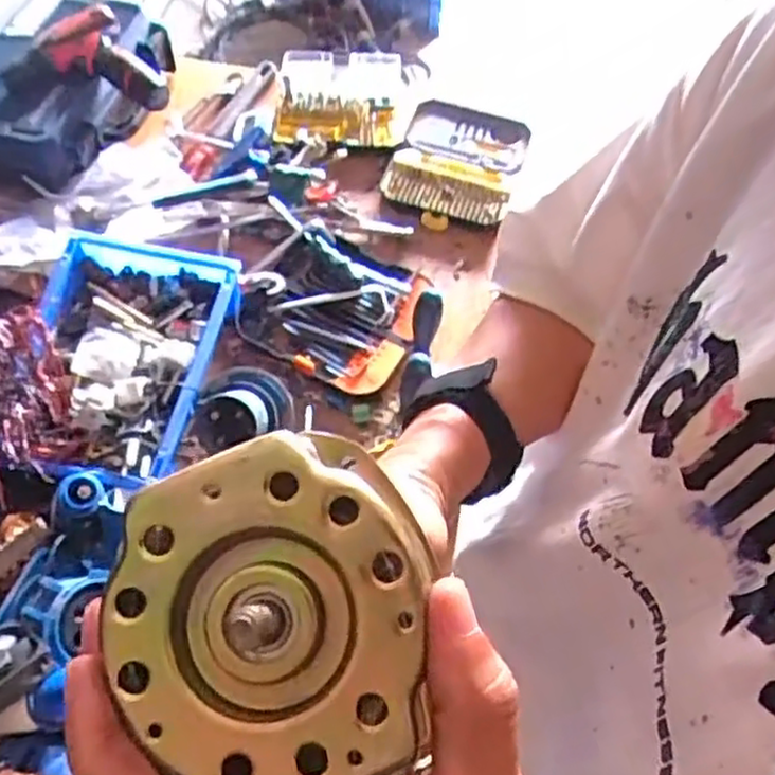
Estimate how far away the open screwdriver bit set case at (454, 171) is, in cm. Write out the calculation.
Edge pixels: (393, 152), (511, 193)
True size ≈ 19.3 cm
Apparent size = √((511 − 393)² + (193 − 152)²) = 125 px
Focal length ≈ 780 px
Depth = focal length × true size ÷ apparent size = 780 × 19.3 ÷ 125 = 120.4 cm
